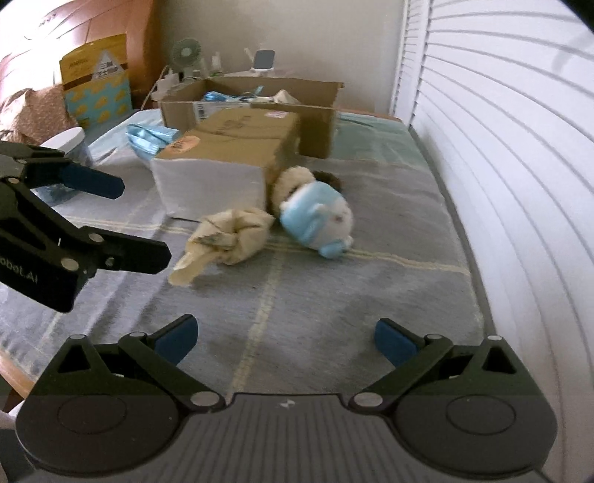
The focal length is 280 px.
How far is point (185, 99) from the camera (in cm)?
33.7
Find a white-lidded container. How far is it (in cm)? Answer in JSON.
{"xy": [72, 143], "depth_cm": 24.0}
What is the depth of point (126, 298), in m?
0.17
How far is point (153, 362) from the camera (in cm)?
6.7
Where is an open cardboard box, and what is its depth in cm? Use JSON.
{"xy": [319, 130], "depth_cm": 27.5}
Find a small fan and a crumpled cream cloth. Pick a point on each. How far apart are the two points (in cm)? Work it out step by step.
Small fan: pixel (186, 52), depth ≈ 64.6 cm
Crumpled cream cloth: pixel (227, 238), depth ≈ 17.6 cm
Offset across the image ≈ 68.0 cm
Depth offset = 64.6 - 17.6 = 47.0 cm
Distance = √(offset across the image² + depth offset²) = √(68.0² + 47.0²) = 82.7 cm
